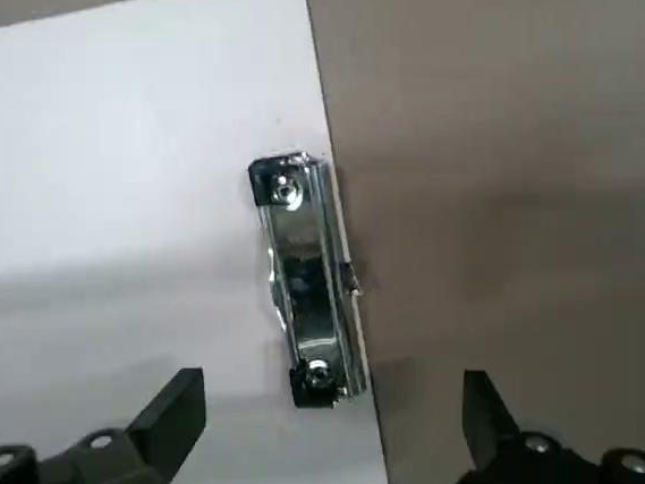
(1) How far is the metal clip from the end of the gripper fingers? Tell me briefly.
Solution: Close to 0.033 meters.
